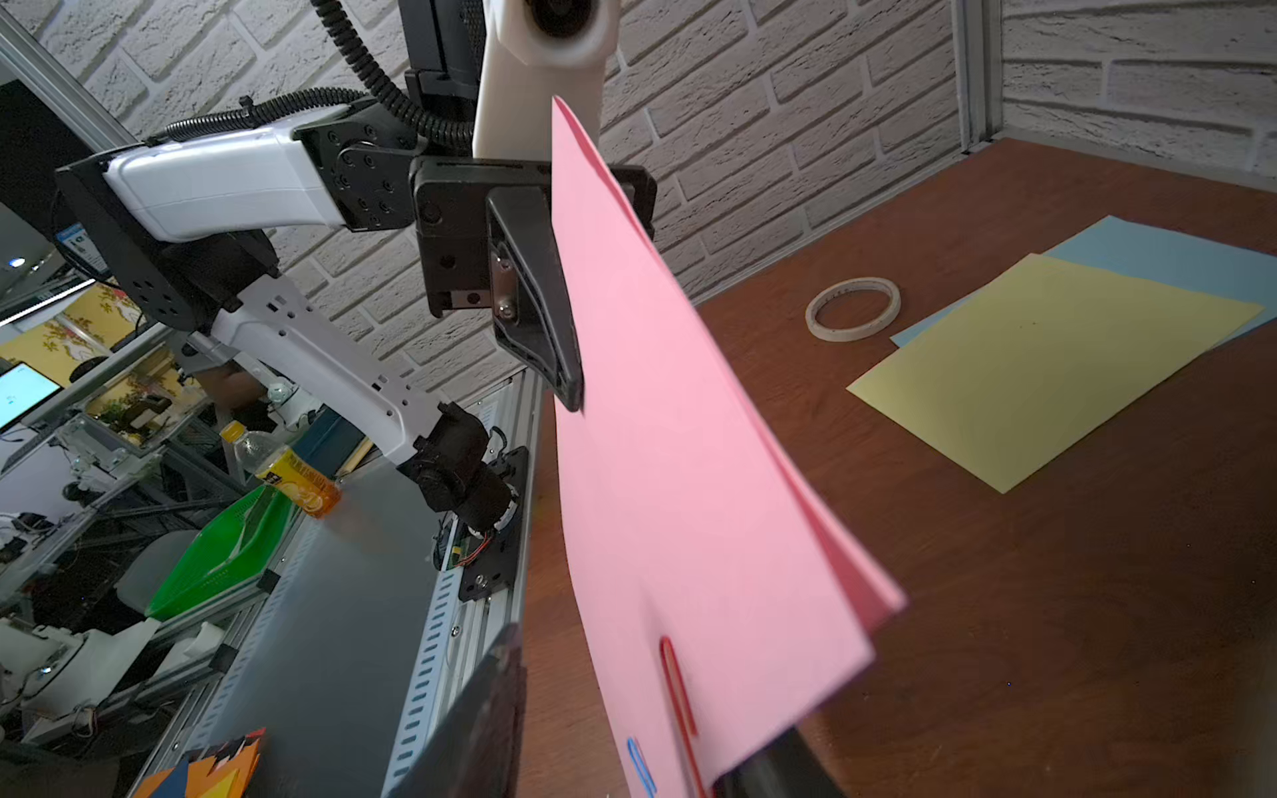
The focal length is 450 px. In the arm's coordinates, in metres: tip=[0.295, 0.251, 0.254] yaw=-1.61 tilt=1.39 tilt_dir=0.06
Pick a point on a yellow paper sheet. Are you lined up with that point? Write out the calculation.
Yellow paper sheet: at (1050, 366)
Where the gripper would land if lowered vertically: below the image
Offset right in the image ≈ 0.243 m
Offset up in the image ≈ 0.238 m
Image right, in the arm's axes = (cos(yaw), sin(yaw)) = (cos(-1.61), sin(-1.61)) = (-0.039, -0.999)
Image up, in the arm's axes = (-sin(yaw), cos(yaw)) = (0.999, -0.039)
Move = offset right · image right + offset up · image up = 0.243 · (-0.039, -0.999) + 0.238 · (0.999, -0.039) = (0.228, -0.252) m
New position = tip + move = (0.295, 0.251) + (0.228, -0.252) = (0.523, -0.001) m
Distance to move = √(0.228² + (-0.252)²) = 0.340 m
Lined up (within 0.02 m)? 0.340 ≥ 0.02, so no
